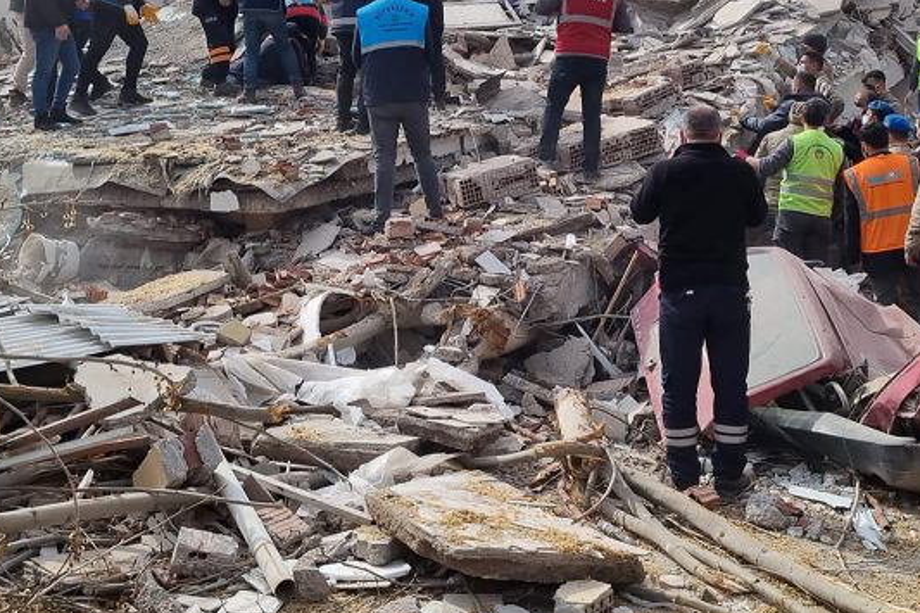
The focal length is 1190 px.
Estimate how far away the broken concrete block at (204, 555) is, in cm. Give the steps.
Endpoints: (170, 554), (241, 554)
Real size ≈ 24.0 cm
Size in the image = 241 − 170 = 71 px
Distance from the camera = focal length × real size ÷ size in the image = 1190 × 24.0 ÷ 71 = 402.3 cm
